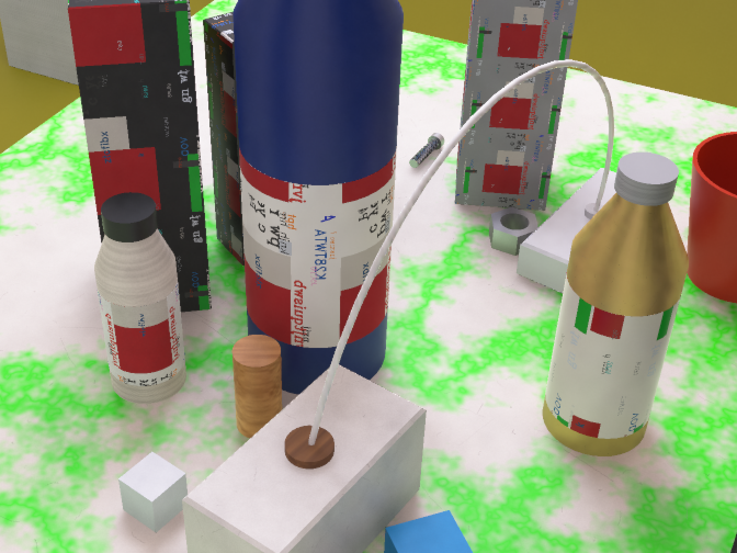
camera-to-nut at (511,229) distance: 808mm
true distance the box at (146,121) to the bolt at (426,150): 301mm
less depth (the box at (146,121) vs the bolt at (426,150)): the box
viewer distance to the spot at (369,391): 604mm
